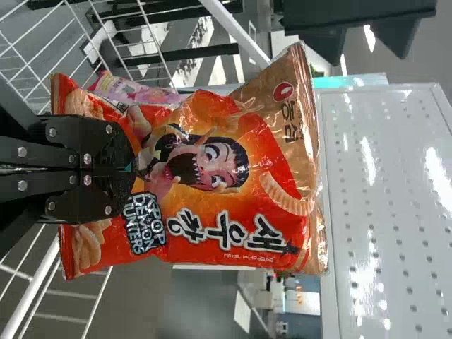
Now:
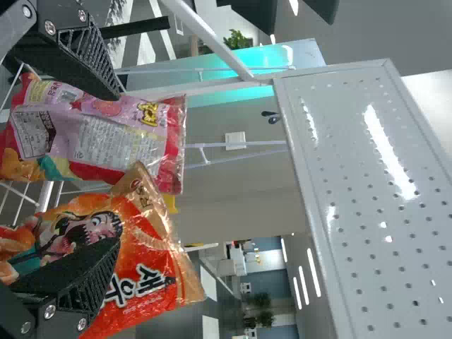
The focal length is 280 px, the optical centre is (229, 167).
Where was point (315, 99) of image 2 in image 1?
[350, 115]
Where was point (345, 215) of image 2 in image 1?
[359, 226]
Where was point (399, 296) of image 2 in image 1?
[402, 317]
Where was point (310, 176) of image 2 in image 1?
[330, 184]
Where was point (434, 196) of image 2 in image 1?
out of view
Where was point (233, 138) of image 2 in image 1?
hidden
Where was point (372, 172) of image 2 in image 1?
[397, 189]
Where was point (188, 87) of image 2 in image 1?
hidden
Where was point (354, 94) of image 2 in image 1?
[393, 113]
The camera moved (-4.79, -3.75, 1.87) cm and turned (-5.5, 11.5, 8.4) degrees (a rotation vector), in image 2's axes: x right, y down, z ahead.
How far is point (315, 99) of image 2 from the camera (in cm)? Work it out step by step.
Match in image 1: (350, 115)
Lens distortion: small
With the camera's turn undone = (350, 115) rotated by (5.5, -11.5, -8.4) degrees = (280, 78)
Disparity in x = 280 − 315 = -35 px
Pixels from centre = 280 − 229 = 51 px
Depth = (focal length × move right − pixels from centre × move ahead) ÷ disparity = (280 × (-4.79) − 51 × 1.87) ÷ (-35) = (-1341.2 − 95.37) ÷ (-35) = -1436.57 ÷ (-35) = 41.0 cm
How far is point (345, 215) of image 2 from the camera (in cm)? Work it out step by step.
Match in image 1: (359, 226)
Lens distortion: small
With the camera's turn undone = (359, 226) rotated by (5.5, -11.5, -8.4) degrees = (299, 181)
Disparity in x = 299 − 345 = -46 px
Pixels from centre = 299 − 229 = 70 px
Depth = (focal length × move right − pixels from centre × move ahead) ÷ disparity = (280 × (-4.79) − 70 × 1.87) ÷ (-46) = (-1341.2 − 130.9) ÷ (-46) = -1472.1 ÷ (-46) = 32.0 cm
